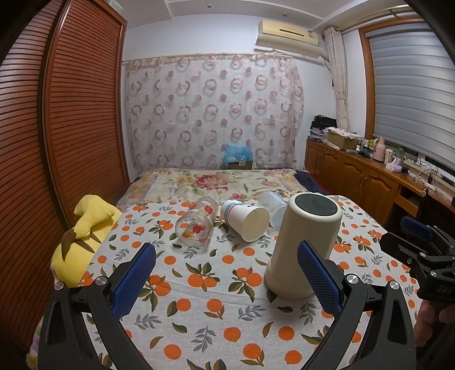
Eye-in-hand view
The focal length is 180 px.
Does the yellow plush toy lie within pixel columns 0 to width / 2? Answer: Yes
Would a person facing the camera need to reach to their left to get the yellow plush toy? Answer: No
If this were one lens of a stereo pair, which would show the larger disparity between left and right images: the white paper cup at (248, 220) or the yellow plush toy? Answer: The white paper cup
If a depth cutoff kept only the closer of the yellow plush toy and the white paper cup, would the yellow plush toy be kept? Answer: No
